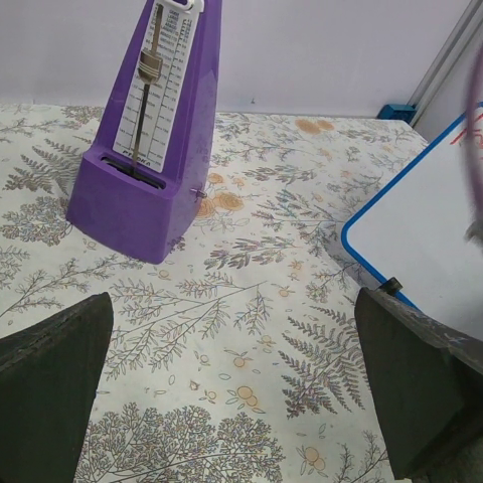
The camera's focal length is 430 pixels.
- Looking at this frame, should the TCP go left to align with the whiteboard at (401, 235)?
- no
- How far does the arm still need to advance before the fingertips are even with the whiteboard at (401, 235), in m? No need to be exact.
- about 0.19 meters
